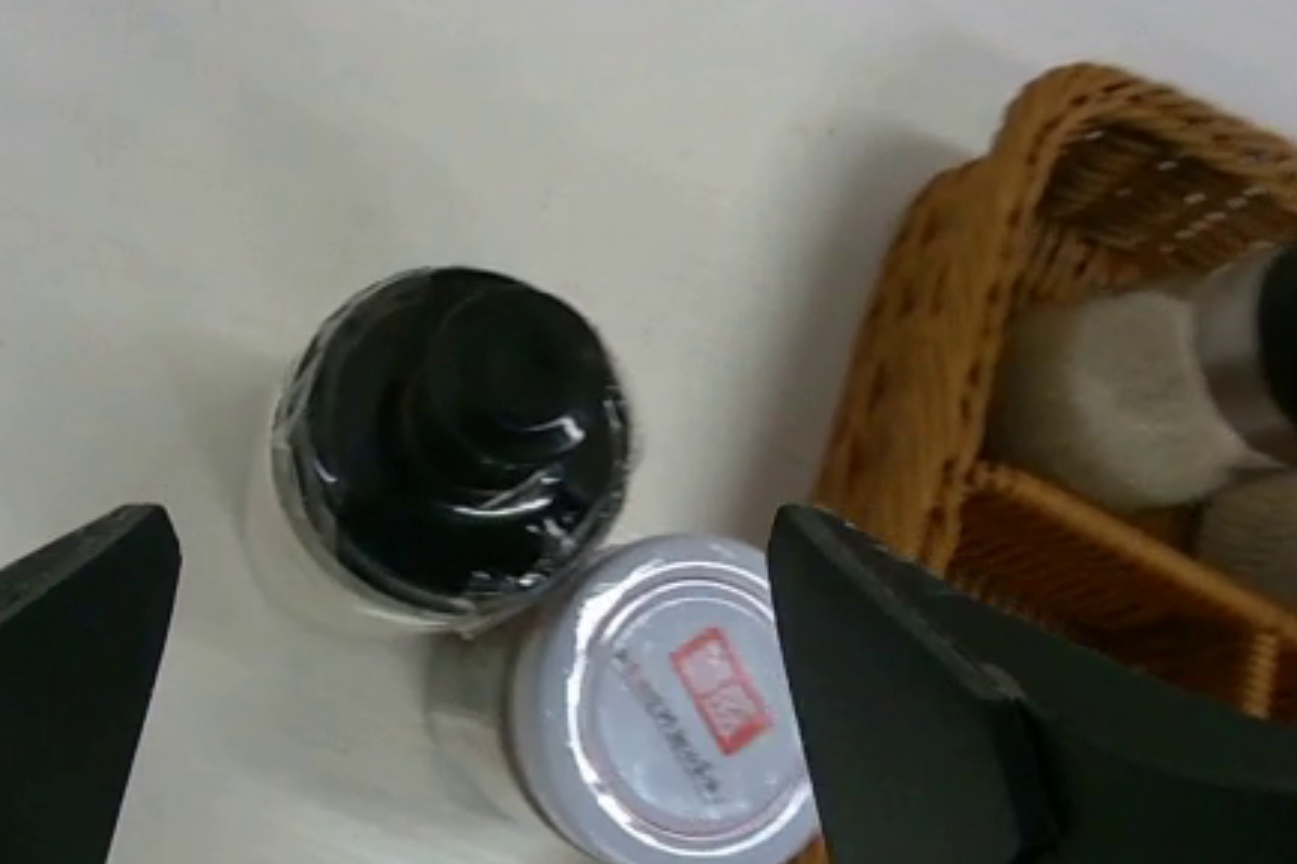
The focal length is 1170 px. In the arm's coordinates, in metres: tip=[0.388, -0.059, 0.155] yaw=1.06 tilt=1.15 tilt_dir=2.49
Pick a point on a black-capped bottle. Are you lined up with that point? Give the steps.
Black-capped bottle: at (452, 443)
Where the gripper would land if lowered straight down: (412, 563)
Gap right in the image ≈ 0.001 m
Gap up in the image ≈ 0.013 m
Image right, in the arm's axes = (cos(yaw), sin(yaw)) = (cos(1.06), sin(1.06)) = (0.489, 0.872)
Image up, in the arm's axes = (-sin(yaw), cos(yaw)) = (-0.872, 0.489)
Move = gap right × image right + gap up × image up = 0.001 × (0.489, 0.872) + 0.013 × (-0.872, 0.489) = (-0.011, 0.007) m
Goal = tip + move = (0.388, -0.059) + (-0.011, 0.007) = (0.377, -0.052) m
Distance to move = √((-0.011)² + 0.007²) = 0.013 m
Lined up (within 0.02 m)? 0.013 < 0.02, so yes
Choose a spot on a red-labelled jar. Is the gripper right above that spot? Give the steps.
Red-labelled jar: at (661, 710)
Where the gripper would land if lowered straight down: (412, 563)
Gap right in the image ≈ 0.048 m
Gap up in the image ≈ -0.022 m
Image right, in the arm's axes = (cos(yaw), sin(yaw)) = (cos(1.06), sin(1.06)) = (0.489, 0.872)
Image up, in the arm's axes = (-sin(yaw), cos(yaw)) = (-0.872, 0.489)
Move = gap right × image right + gap up × image up = 0.048 × (0.489, 0.872) + (-0.022) × (-0.872, 0.489) = (0.043, 0.031) m
Goal = tip + move = (0.388, -0.059) + (0.043, 0.031) = (0.431, -0.028) m
Distance to move = √(0.043² + 0.031²) = 0.053 m
Lined up (within 0.02 m)? 0.053 ≥ 0.02, so no
